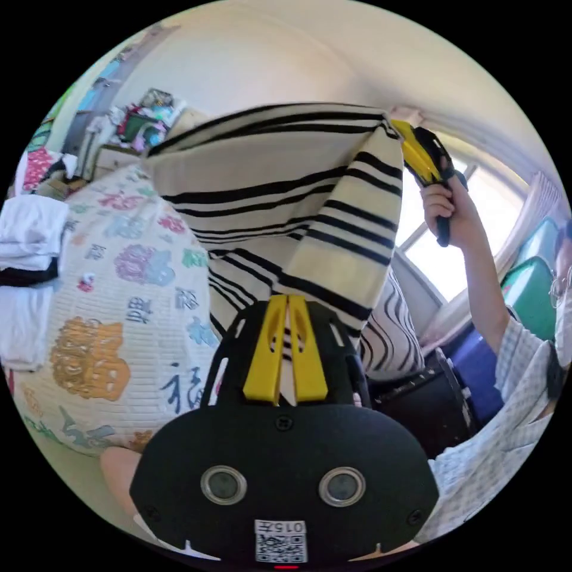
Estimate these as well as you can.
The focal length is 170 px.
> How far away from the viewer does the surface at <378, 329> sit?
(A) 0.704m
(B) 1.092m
A
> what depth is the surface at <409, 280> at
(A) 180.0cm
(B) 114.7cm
B
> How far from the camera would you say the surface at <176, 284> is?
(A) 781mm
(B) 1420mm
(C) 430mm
C
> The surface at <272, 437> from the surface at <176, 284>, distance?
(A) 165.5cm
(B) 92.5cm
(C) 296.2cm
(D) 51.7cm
D
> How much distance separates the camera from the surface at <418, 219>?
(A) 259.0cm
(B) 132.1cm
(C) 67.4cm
B
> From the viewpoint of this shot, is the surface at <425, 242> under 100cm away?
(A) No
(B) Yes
A
